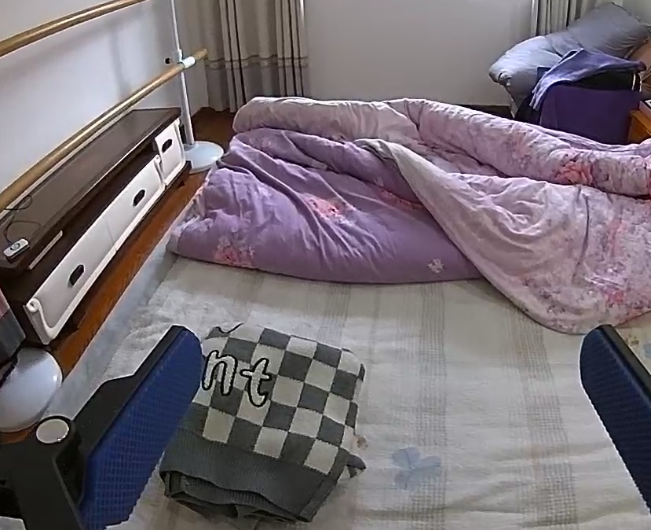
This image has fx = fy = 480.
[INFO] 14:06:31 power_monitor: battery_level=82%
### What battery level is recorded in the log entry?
The recorded battery level is 82%.

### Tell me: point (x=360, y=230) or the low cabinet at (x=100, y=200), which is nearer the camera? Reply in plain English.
The closer one is point (x=360, y=230).

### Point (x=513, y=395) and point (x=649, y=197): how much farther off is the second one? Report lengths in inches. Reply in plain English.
Approximately 6.6 inches.

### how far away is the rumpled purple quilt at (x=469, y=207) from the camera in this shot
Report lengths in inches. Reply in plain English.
About 42.2 inches.

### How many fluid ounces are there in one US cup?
Eight fluid ounces

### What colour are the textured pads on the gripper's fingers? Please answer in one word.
Blue

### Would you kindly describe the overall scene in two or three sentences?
The photograph shows a bedroom seen from just behind the two fingers of a gripper. A folded checkered knit item lies on a pale bed covering, with a floral quilt bunched up beyond it. A low cabinet and wooden rails run along the wall on the left, and curtains hang at the back of the room.

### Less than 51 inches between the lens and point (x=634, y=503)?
Yes

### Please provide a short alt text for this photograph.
A gripper is positioned over a bed with a folded checkered knit item and a rumpled floral quilt.

